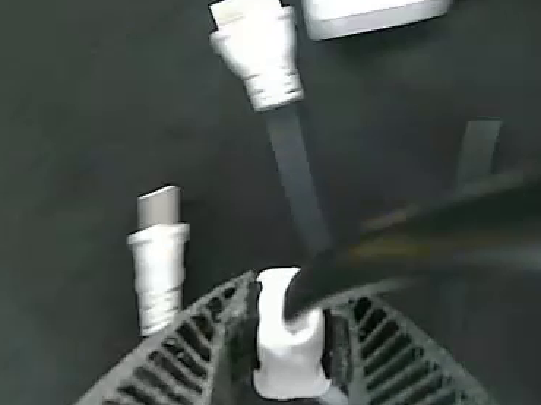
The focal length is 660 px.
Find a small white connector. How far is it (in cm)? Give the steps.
Location: (253, 37)
Edge pixels: (225, 60), (295, 37)
Size in the image = √((295 - 225)² + (60 - 37)²) = 74 px
Real size ≈ 3.1 cm
Depth = focal length · real size / size in the image = 660 · 3.1 / 74 = 27.6 cm
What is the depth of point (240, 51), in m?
0.285
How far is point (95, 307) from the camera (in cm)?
26.2
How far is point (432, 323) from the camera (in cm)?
25.9
